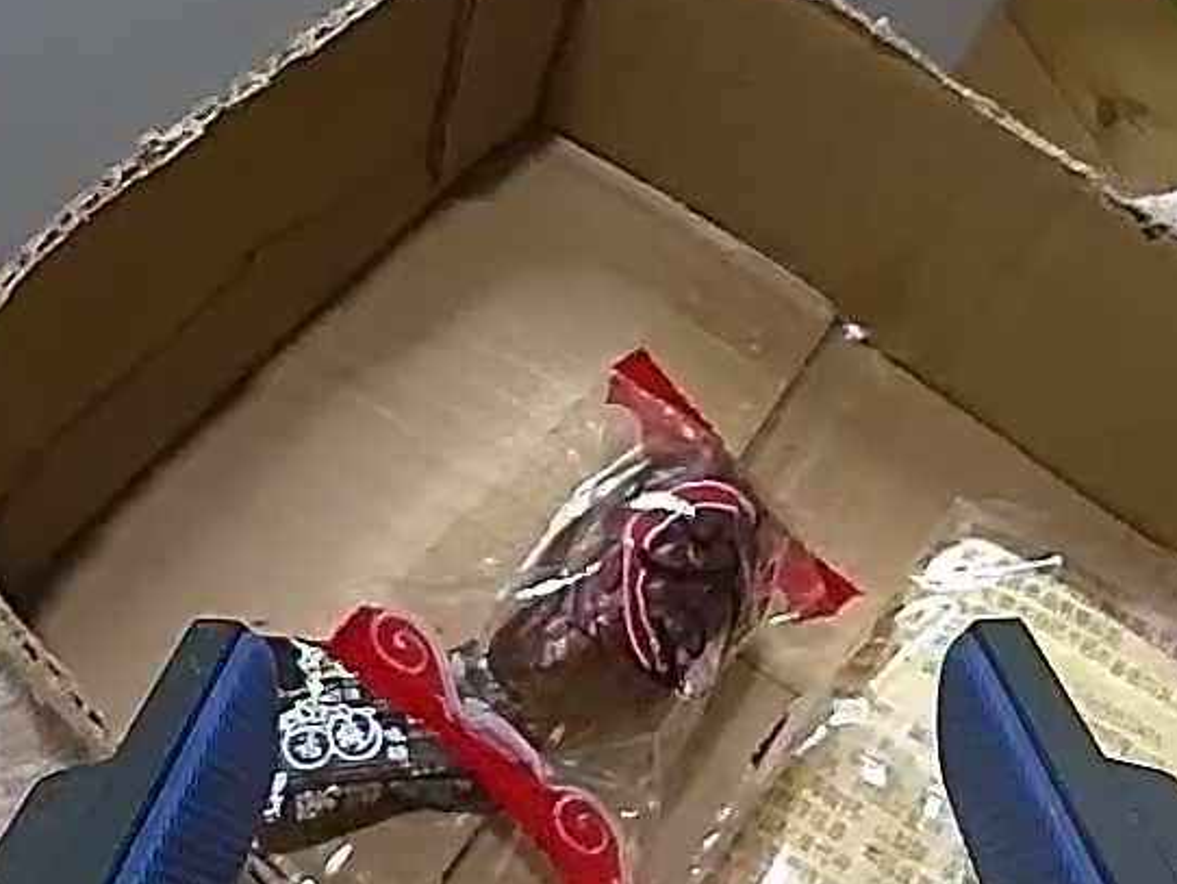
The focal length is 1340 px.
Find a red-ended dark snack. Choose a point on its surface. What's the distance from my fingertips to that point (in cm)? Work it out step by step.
Where the fingertips would meet: pixel (606, 647), depth ≈ 13.1 cm
Red-ended dark snack: pixel (663, 557), depth ≈ 18.3 cm
Forward = object depth - fingertip depth = 18.3 - 13.1 = 5.2 cm
Right of the fingertips ≈ 0.8 cm
Down from the fingertips ≈ 0.1 cm
Distance = sqrt(forward^2 + right^2 + down^2) = sqrt(5.2^2 + 0.8^2 + 0.1^2) = 5.3 cm
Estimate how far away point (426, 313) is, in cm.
24.4
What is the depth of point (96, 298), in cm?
17.5
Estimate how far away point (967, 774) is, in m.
0.10
